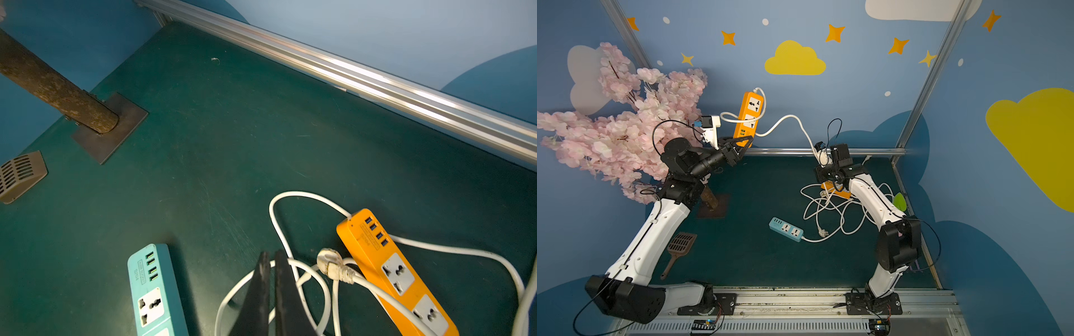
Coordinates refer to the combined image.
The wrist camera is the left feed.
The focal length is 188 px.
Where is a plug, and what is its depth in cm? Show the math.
Location: (329, 263)
Edge pixels: (328, 276), (343, 260)
Span in the image = sqrt((343 - 328)^2 + (276 - 260)^2) = 22 px
True span: about 2.9 cm
Distance = focal length * true span / span in the image = 188 * 2.9 / 22 = 24.8 cm
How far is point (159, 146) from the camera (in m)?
0.42
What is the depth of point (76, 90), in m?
0.38
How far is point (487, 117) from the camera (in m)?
0.26
